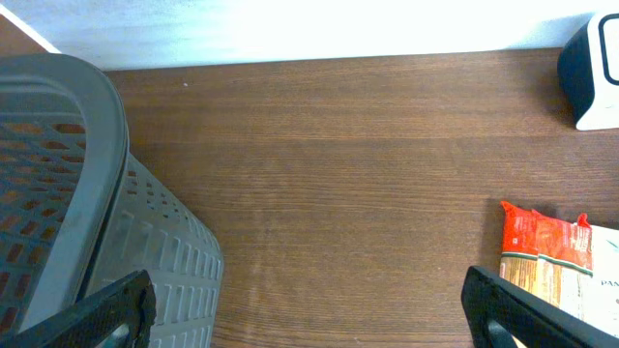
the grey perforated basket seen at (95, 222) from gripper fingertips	107 mm
